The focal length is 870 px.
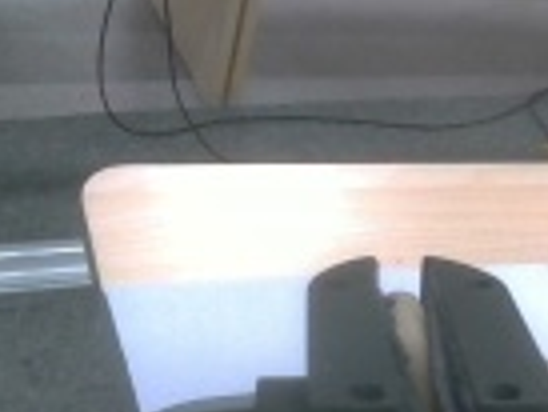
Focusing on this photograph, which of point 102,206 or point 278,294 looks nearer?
point 278,294

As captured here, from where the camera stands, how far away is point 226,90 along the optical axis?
164.8 cm

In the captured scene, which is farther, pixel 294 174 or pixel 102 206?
pixel 294 174

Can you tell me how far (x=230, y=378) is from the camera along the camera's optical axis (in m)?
0.301

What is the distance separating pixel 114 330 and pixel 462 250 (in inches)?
7.35

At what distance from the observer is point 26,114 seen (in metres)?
1.496

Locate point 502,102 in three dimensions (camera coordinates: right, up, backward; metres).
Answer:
(0.507, 0.228, -1.928)

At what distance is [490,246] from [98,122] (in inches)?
46.57

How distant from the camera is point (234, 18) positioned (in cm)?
155.2

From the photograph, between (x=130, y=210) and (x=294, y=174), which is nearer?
(x=130, y=210)

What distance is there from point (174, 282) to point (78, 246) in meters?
0.942

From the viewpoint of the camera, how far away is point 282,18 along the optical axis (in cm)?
197.8

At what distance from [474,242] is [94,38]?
1.395 meters

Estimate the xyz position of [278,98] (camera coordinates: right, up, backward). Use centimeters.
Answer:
(1.0, 20.8, -173.2)

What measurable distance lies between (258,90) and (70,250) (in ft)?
1.993

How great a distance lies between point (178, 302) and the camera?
1.066ft

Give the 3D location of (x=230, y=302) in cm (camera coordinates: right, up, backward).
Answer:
(-1.6, -3.7, -33.1)

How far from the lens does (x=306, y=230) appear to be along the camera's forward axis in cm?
40.6

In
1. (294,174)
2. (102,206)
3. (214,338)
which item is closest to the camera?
(214,338)

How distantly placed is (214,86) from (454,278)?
1550 millimetres

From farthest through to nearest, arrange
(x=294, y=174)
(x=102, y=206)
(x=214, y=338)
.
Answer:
(x=294, y=174), (x=102, y=206), (x=214, y=338)

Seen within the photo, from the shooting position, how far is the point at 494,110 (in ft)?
6.242

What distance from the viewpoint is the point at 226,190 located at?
41.5cm
